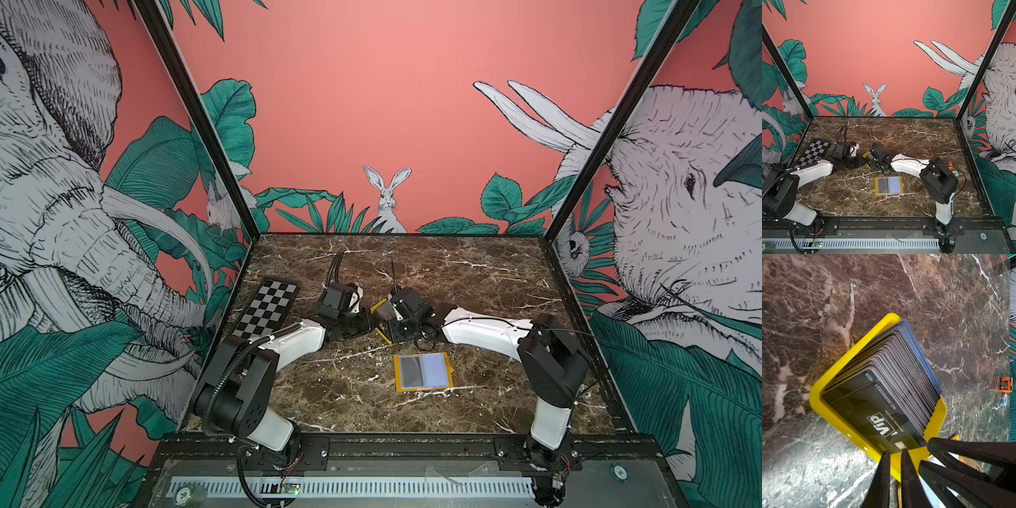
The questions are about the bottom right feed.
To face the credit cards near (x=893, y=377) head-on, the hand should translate 1 millimetre right and 36 millimetres up.
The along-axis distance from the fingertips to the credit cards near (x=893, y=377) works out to 41 millimetres.
